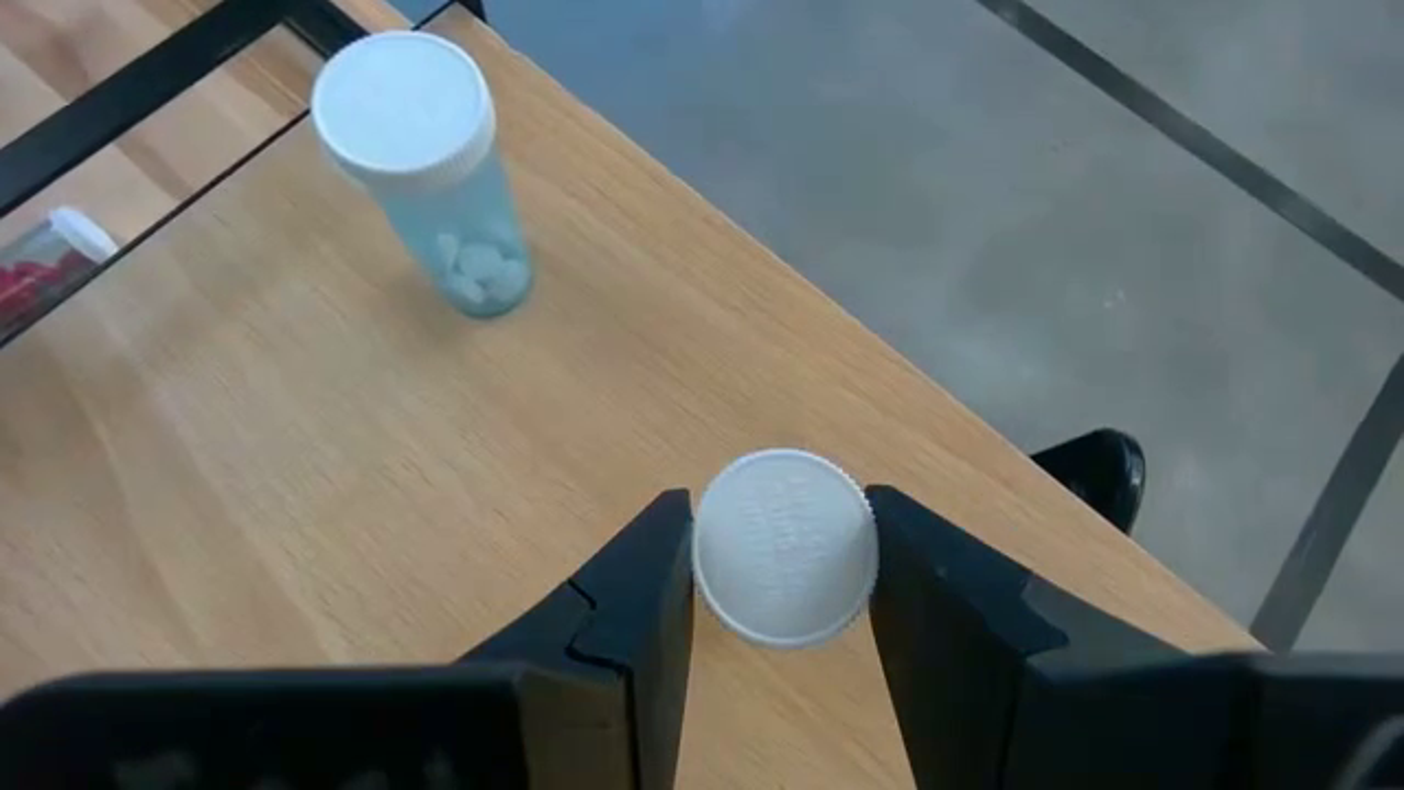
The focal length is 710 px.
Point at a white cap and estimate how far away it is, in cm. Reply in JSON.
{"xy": [782, 525], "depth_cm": 9.5}
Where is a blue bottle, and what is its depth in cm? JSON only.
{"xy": [402, 99], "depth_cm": 10.8}
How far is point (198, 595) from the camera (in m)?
0.142
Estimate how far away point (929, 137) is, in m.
1.409
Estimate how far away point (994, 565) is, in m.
0.078
